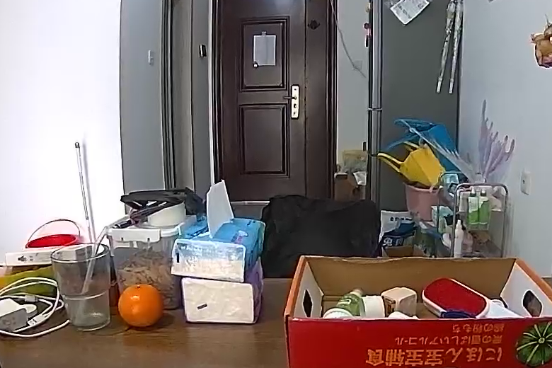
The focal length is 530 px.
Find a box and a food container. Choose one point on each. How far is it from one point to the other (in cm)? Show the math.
Box: at (223, 256), depth ≈ 67.5 cm
Food container: at (141, 250), depth ≈ 71.3 cm
Difference in the image plane ≈ 13.2 cm
Depth difference = 71.3 − 67.5 = 3.8 cm
Total distance = √(difference in the image plane² + depth difference²) = √(13.2² + 3.8²) = 13.7 cm
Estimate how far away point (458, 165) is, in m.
2.642
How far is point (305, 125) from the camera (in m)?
4.859
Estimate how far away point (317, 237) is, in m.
2.023
